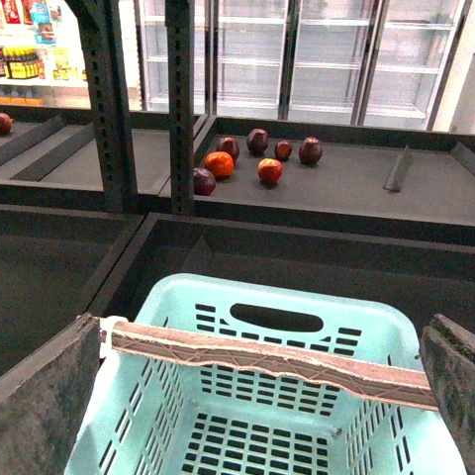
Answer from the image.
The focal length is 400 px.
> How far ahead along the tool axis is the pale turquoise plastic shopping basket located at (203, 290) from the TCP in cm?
30.3 centimeters
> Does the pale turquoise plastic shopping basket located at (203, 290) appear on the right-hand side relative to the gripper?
nope
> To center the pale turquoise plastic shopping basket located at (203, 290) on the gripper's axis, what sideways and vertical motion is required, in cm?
3.2 centimeters left / 21.6 centimeters down
